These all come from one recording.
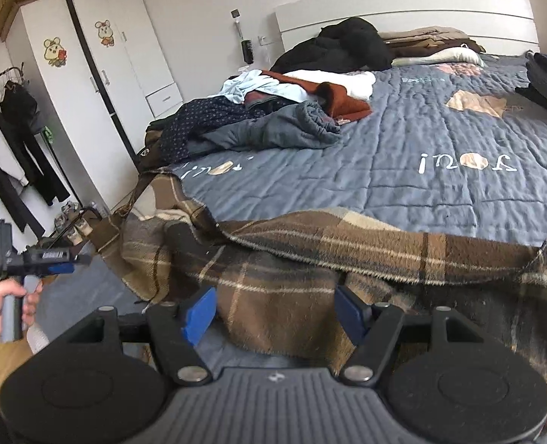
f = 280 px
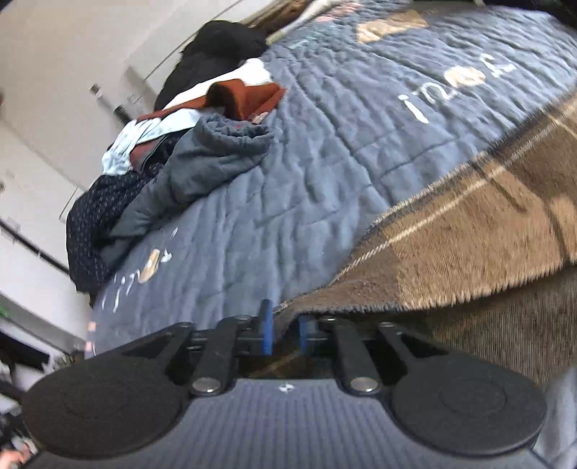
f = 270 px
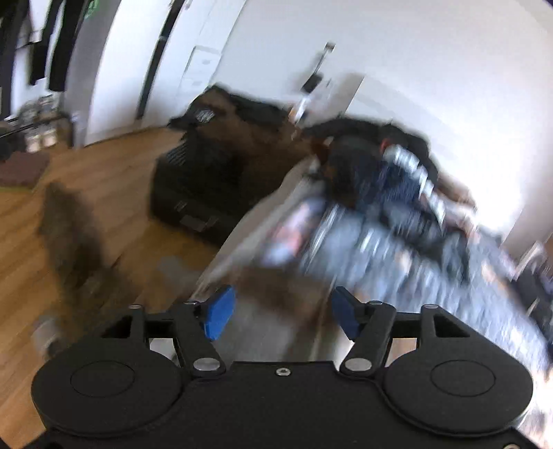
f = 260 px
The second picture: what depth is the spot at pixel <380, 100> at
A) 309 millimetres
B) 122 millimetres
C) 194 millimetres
A
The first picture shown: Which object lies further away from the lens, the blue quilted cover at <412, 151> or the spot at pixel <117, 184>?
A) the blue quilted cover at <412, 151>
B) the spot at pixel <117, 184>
B
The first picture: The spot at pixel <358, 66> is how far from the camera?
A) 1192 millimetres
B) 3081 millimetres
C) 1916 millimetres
A
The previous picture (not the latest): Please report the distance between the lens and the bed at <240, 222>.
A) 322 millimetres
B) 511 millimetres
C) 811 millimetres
A
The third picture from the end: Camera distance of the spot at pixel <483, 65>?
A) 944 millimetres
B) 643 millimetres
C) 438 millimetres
A
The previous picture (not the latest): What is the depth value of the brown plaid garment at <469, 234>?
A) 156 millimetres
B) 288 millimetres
A
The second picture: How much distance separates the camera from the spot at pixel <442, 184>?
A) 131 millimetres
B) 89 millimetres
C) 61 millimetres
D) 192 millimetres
D
